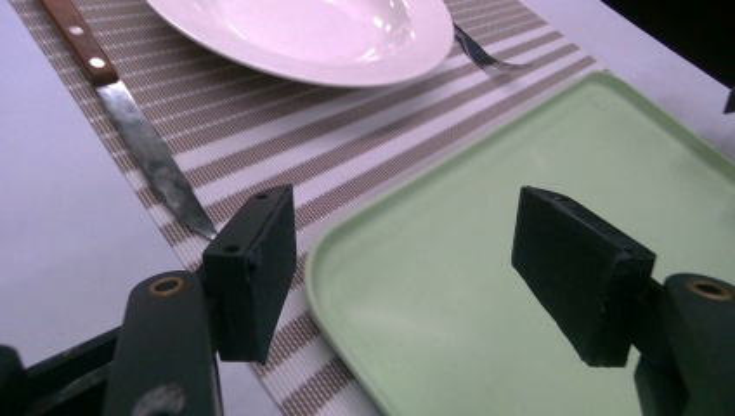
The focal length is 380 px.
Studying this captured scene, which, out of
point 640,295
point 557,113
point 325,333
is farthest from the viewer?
point 557,113

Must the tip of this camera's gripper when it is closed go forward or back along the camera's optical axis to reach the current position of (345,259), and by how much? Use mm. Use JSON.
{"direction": "forward", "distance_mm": 69}

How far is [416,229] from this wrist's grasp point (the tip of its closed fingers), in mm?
93

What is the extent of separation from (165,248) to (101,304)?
0.03 metres

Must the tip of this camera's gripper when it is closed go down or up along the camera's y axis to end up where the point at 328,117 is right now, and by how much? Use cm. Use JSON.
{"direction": "up", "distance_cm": 5.9}

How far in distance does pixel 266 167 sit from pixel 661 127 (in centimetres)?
36.3

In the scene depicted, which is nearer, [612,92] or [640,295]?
[640,295]

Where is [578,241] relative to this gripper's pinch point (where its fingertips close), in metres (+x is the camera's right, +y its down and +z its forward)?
(0.035, 0.005, -0.031)

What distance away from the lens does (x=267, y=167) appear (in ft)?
0.66

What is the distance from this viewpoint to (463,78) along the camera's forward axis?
12.10 inches

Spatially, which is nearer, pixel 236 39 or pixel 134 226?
pixel 134 226

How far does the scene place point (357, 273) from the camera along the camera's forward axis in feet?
0.59

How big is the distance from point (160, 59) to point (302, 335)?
18.3cm

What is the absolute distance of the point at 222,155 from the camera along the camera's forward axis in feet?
0.65

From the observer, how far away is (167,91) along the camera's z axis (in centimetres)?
21.0

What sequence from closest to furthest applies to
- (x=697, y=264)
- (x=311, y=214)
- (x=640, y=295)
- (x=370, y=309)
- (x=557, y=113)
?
(x=640, y=295) → (x=370, y=309) → (x=311, y=214) → (x=697, y=264) → (x=557, y=113)

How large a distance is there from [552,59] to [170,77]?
34.6cm

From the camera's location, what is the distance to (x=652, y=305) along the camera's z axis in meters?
0.07

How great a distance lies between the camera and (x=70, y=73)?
19.8cm

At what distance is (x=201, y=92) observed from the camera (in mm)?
217

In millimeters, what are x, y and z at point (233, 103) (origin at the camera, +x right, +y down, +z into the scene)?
(-79, -62, 220)

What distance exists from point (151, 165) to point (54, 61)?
3.50 inches

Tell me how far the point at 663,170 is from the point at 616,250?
1.038 ft

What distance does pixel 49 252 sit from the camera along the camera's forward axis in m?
0.15

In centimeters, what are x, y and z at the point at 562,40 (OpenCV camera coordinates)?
(21.2, -18.3, 40.7)

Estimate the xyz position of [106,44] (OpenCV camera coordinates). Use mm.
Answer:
(-152, -96, 217)
